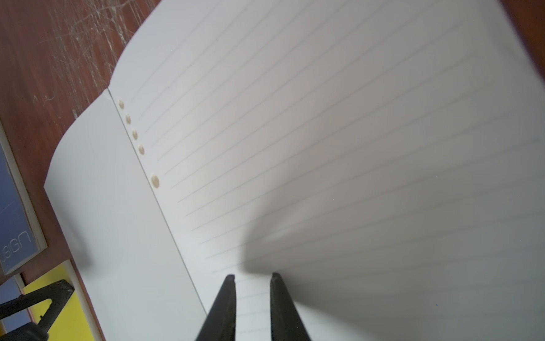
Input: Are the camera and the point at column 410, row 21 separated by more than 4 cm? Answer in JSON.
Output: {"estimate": true}
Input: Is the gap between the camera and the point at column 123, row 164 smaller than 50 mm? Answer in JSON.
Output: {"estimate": false}
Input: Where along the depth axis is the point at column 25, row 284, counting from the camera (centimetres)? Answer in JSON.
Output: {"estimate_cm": 23.9}
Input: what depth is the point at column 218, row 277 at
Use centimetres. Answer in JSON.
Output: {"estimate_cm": 11.5}
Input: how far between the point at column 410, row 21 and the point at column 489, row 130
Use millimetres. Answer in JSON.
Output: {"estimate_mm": 38}
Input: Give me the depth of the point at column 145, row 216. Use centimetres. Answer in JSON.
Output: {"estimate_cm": 12.9}
